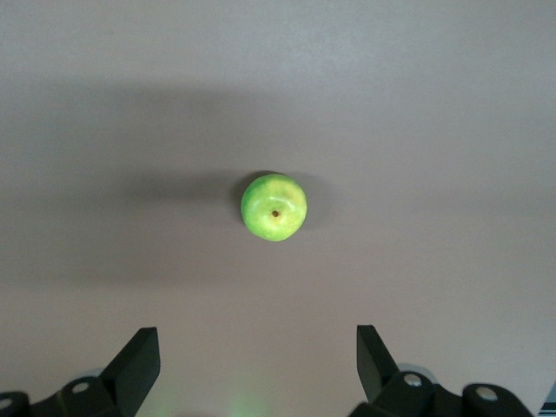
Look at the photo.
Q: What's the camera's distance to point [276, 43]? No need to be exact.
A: 38 centimetres
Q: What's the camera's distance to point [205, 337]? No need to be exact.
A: 55 centimetres
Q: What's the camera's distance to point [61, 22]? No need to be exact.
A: 36 centimetres
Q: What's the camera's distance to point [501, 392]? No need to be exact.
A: 9 centimetres
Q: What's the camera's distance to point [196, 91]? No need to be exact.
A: 40 centimetres
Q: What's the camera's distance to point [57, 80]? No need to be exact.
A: 39 centimetres
